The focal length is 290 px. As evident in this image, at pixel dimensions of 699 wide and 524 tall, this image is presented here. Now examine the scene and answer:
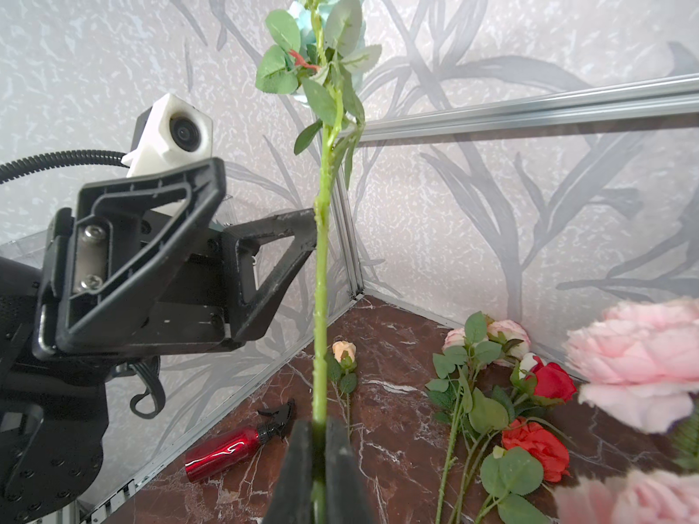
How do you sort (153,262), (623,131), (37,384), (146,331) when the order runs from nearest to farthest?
(153,262) → (146,331) → (37,384) → (623,131)

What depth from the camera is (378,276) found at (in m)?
0.811

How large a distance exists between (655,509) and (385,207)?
61.9 cm

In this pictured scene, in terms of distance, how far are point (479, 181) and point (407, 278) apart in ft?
0.928

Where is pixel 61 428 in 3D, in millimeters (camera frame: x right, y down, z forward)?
(-168, 91, 152)

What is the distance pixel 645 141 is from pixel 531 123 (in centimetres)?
11.6

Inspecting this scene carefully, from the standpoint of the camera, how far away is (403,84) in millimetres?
535

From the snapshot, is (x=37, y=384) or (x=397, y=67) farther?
(x=397, y=67)

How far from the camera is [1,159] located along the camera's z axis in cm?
33.7

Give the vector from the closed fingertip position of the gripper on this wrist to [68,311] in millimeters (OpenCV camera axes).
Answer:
(-94, -34, 7)

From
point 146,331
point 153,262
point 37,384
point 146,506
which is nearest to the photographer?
point 153,262

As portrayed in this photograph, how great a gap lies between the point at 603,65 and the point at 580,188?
0.137m

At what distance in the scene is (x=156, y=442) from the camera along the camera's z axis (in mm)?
555

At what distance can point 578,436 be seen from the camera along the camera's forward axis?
0.449 meters

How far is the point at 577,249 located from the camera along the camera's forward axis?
18.86 inches

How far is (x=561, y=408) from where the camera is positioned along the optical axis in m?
0.486

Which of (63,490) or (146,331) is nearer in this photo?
(146,331)

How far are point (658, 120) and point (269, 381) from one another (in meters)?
0.683

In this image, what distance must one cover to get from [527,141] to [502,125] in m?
0.056

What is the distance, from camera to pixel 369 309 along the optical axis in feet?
2.477

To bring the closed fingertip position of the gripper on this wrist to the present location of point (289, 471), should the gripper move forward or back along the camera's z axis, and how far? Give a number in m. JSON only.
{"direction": "back", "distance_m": 0.025}

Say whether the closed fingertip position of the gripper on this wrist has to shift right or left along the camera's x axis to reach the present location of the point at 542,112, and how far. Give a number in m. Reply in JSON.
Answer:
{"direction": "right", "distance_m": 0.250}

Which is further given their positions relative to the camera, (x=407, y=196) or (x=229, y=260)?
(x=407, y=196)

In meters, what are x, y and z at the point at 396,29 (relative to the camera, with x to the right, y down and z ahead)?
(0.075, -0.359, 0.502)

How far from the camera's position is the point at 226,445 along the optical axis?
46.3 cm

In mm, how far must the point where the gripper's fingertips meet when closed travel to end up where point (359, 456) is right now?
439

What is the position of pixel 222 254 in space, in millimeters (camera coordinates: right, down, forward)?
(-79, -4, 175)
